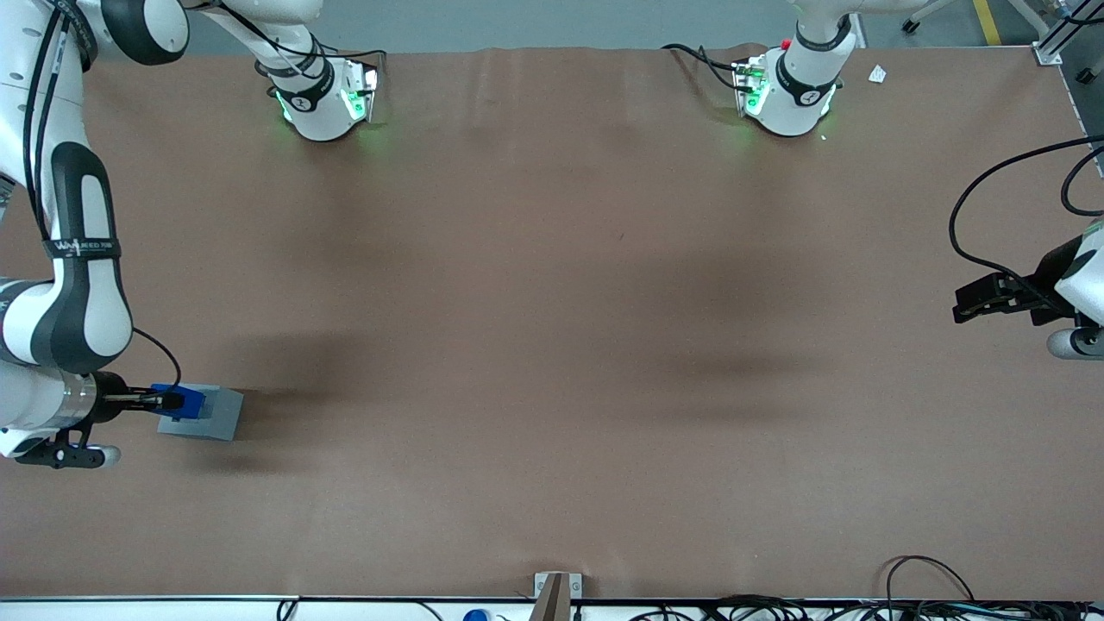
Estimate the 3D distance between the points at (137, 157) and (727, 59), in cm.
137.0
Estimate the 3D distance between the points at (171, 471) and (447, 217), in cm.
70.8
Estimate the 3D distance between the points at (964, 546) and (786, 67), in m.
0.942
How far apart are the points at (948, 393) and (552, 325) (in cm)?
75.5
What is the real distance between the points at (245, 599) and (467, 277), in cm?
69.2
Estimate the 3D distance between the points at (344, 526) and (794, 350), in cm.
89.4
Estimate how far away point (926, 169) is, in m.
1.240
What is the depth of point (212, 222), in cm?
122.8
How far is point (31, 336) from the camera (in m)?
0.609
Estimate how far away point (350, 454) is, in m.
1.048
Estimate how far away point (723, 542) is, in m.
0.981
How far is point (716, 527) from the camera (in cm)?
99.2
